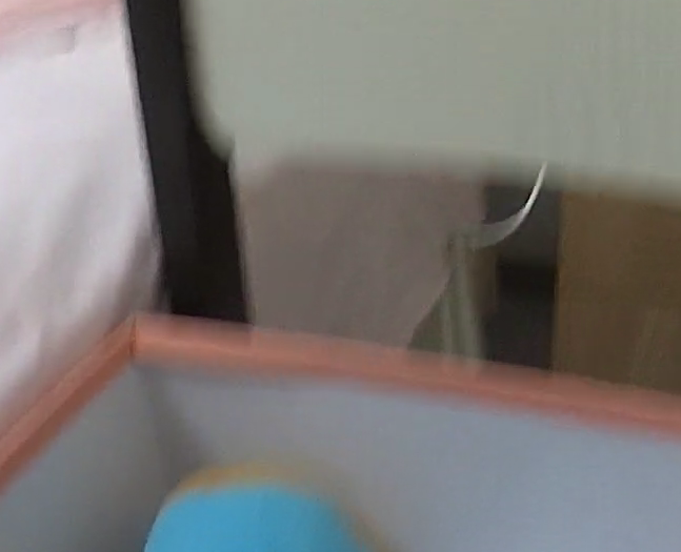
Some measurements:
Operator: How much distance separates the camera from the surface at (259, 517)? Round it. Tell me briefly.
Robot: The range from the camera to the surface at (259, 517) is 26 cm.
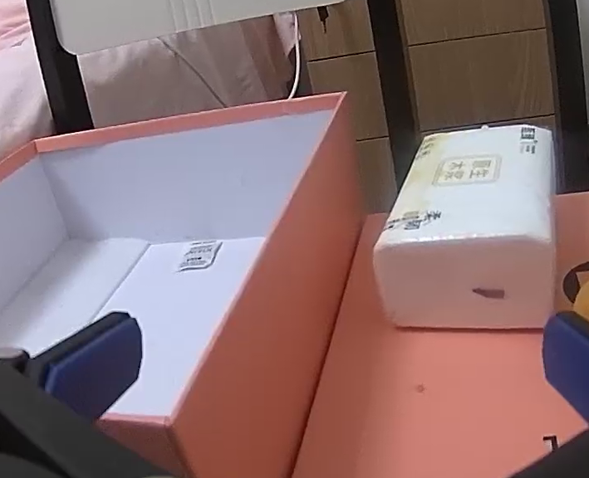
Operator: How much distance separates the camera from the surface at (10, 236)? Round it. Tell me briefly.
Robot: The range from the camera to the surface at (10, 236) is 50 cm.
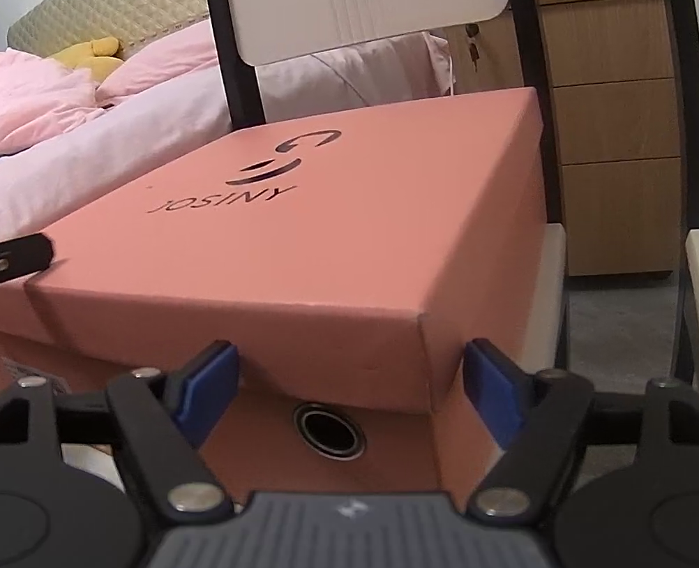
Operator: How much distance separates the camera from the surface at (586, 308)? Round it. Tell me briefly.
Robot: The range from the camera to the surface at (586, 308) is 93 cm.
